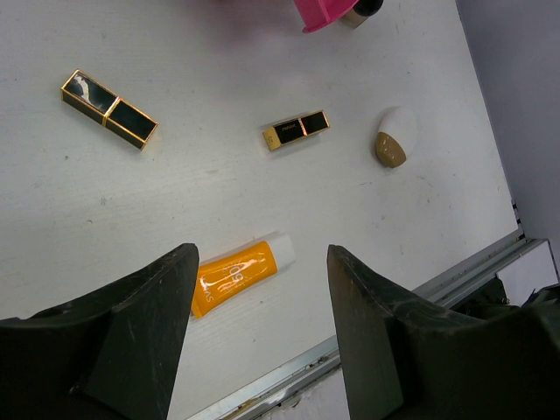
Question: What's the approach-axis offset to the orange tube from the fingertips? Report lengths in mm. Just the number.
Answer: 72

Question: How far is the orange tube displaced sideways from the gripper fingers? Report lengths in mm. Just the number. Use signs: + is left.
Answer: 42

